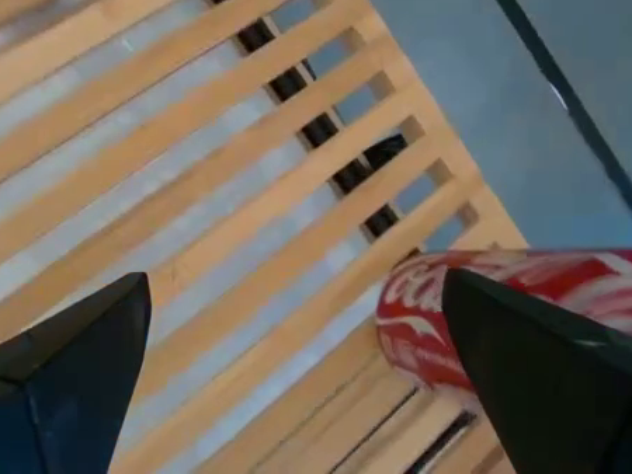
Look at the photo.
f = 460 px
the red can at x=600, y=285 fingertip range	3.8 inches
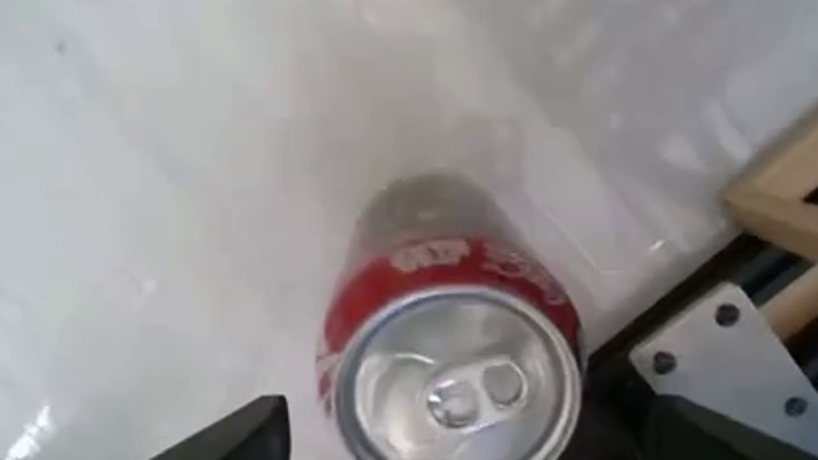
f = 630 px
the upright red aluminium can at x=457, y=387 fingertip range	1.5 inches
